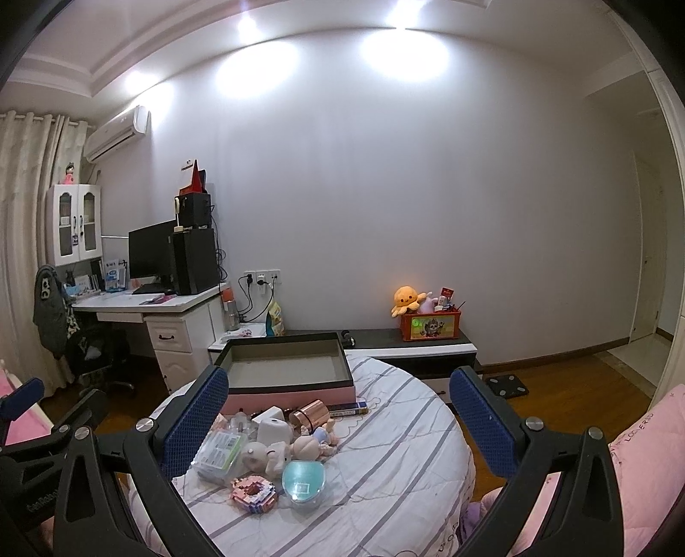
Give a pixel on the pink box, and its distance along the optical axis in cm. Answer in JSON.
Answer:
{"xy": [291, 391], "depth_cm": 42.4}

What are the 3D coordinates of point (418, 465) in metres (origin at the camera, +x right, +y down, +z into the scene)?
(0.111, 0.233, 0.292)

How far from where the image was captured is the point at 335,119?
1.375 meters

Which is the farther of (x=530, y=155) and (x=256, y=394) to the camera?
(x=530, y=155)

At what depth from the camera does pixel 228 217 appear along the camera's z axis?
156.4cm

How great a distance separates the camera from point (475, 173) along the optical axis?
1.374 m

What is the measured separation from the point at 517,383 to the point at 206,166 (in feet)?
8.507

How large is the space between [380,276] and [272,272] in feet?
2.177

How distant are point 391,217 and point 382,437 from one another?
133.7cm

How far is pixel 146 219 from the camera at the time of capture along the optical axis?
1620mm

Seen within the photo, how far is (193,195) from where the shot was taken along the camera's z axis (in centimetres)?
127.8

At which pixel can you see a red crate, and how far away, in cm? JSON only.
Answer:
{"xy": [430, 326], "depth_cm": 139.4}

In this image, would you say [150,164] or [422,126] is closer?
[422,126]

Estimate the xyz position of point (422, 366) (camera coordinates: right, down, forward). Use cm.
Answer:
(44.4, 38.1, 129.9)

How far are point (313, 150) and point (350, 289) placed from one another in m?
0.888

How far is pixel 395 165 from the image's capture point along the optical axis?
1.415m

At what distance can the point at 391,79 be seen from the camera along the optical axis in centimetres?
127.2

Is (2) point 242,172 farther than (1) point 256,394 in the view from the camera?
Yes

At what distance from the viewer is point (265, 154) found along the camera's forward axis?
145.7 cm
